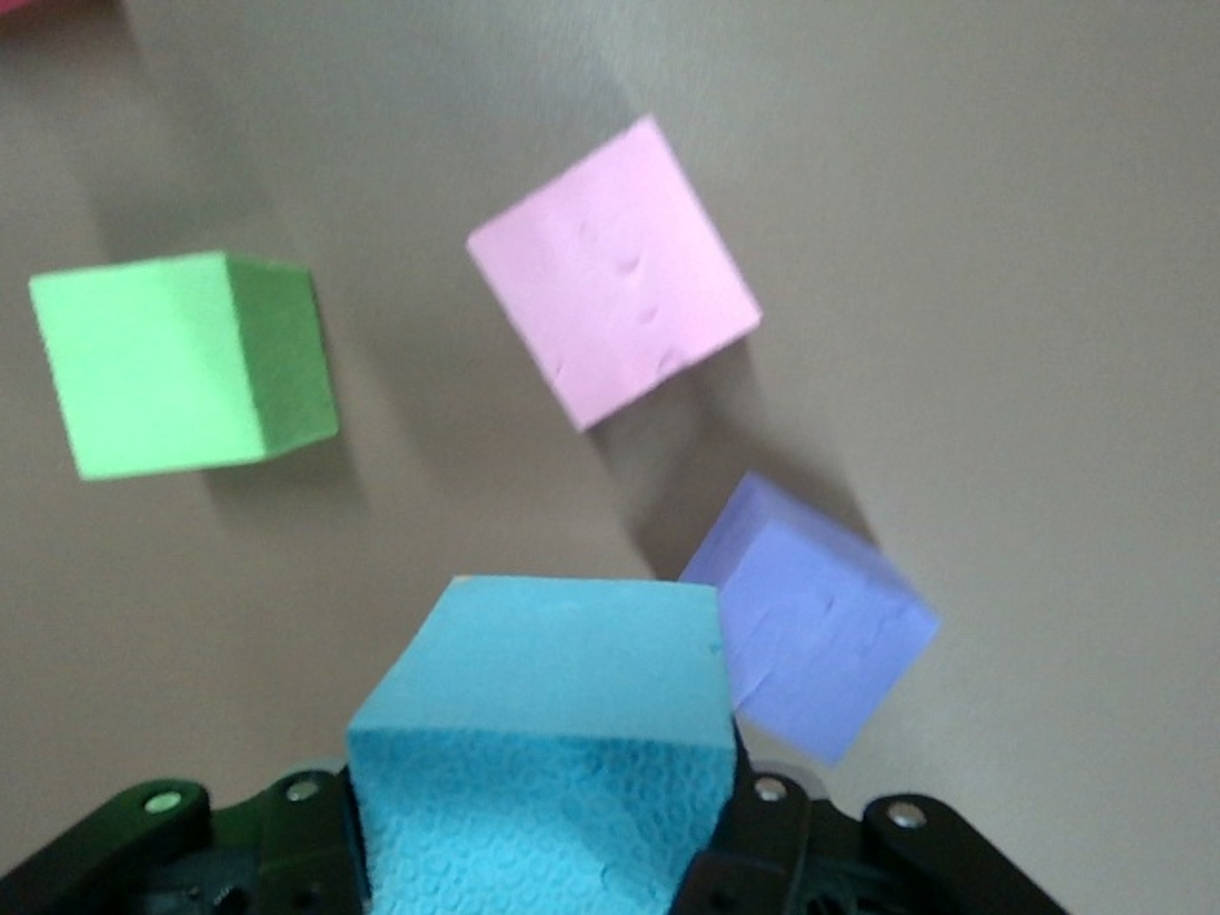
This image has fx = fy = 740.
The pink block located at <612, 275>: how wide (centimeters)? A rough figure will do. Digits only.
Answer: 6
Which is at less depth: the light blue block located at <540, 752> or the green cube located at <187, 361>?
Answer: light blue block
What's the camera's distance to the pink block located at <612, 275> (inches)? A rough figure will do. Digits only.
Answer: 8
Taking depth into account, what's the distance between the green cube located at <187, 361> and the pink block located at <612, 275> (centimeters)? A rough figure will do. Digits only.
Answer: 13
